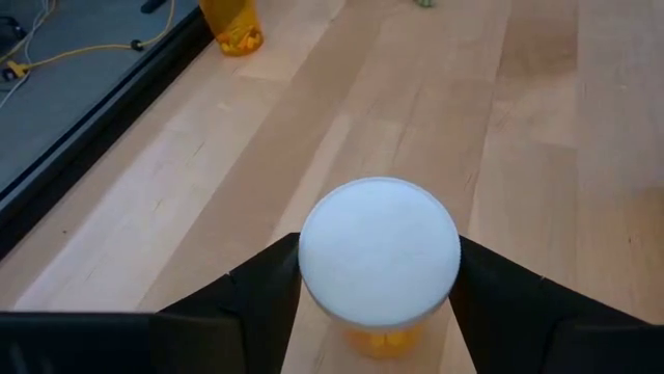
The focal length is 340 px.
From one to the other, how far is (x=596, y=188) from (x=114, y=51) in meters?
2.504

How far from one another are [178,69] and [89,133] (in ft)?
0.294

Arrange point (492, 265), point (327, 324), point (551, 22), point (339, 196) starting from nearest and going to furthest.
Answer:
point (492, 265) < point (339, 196) < point (327, 324) < point (551, 22)

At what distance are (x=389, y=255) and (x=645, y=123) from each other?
0.198 m

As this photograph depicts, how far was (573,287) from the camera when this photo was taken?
0.143m

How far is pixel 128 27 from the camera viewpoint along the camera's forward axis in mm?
2169

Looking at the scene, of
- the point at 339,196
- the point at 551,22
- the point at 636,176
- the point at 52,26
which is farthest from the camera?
the point at 52,26

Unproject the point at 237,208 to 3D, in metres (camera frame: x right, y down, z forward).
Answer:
(-0.055, 0.010, 0.190)

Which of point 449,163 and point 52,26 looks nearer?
point 449,163

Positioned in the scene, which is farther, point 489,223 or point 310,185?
point 310,185

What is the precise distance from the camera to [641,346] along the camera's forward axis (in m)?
0.043

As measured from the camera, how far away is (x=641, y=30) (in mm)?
234

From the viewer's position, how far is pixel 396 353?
0.136 m

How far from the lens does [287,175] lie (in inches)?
7.89

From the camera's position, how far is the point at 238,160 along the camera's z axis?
213 millimetres

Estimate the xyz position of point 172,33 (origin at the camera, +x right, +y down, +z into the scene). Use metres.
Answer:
(-0.137, -0.132, 0.282)

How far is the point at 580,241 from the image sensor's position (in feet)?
0.505

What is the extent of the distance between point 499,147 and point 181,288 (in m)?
0.187

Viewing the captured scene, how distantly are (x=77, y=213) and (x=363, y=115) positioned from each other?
0.615 ft

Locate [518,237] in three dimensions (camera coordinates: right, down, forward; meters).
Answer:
(0.087, 0.023, 0.159)

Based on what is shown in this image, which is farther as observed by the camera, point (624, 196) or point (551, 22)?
point (551, 22)

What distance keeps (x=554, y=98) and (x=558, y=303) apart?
192 millimetres

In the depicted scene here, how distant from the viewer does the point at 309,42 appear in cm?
28.1
